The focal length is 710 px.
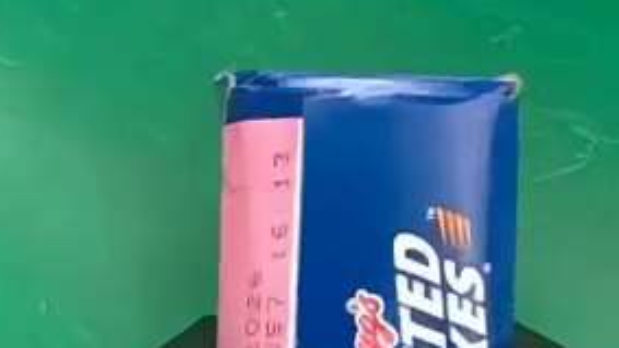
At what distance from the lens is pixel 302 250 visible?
87mm

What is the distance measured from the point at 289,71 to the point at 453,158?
140mm

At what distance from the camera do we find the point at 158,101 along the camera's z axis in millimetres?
227

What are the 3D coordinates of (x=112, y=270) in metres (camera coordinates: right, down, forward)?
(-0.061, 0.030, 0.220)

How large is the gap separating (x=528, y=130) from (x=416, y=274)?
0.468 ft

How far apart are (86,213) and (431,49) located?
118mm

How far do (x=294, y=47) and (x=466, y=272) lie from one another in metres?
0.15

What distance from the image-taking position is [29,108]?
23.1 cm

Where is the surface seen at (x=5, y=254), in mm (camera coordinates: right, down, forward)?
(-96, 26, 224)

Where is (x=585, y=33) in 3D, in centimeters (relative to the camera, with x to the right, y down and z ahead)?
(8.2, -4.2, 21.8)

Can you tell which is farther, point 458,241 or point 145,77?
point 145,77

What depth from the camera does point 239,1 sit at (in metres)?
0.23

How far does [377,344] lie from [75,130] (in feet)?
0.56

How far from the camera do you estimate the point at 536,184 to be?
0.21m

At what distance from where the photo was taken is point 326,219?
0.09 metres

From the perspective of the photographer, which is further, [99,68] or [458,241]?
[99,68]

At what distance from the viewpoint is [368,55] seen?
22.3cm

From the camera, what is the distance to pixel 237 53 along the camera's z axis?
0.23m

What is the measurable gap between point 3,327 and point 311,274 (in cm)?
16.9

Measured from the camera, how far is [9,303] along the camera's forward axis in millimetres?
222

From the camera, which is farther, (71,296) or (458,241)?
(71,296)
